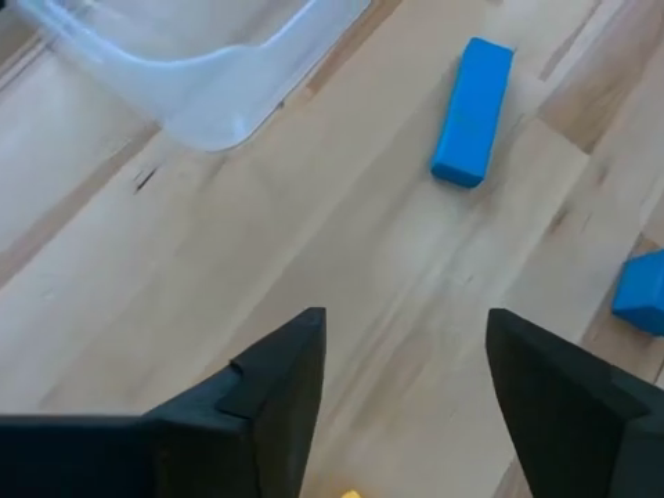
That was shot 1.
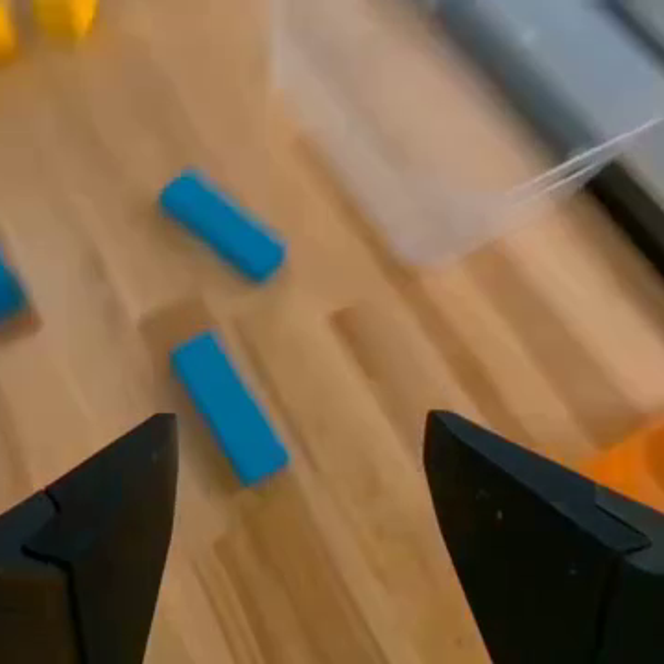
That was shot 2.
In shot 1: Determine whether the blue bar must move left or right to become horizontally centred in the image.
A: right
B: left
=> B
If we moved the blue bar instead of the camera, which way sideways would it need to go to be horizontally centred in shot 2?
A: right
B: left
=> A
